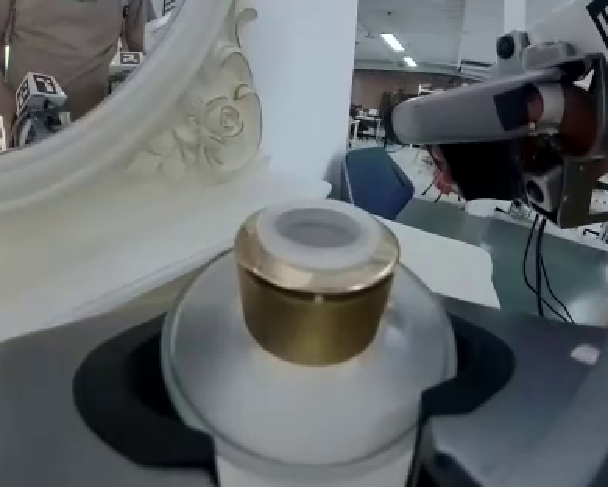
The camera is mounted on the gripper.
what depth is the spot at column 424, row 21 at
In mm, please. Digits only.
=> 2330
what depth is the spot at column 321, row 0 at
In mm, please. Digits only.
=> 359
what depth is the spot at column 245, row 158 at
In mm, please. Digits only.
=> 344
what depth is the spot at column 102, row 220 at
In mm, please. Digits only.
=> 204
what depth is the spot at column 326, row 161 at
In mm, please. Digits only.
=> 698
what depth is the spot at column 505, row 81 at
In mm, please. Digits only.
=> 79
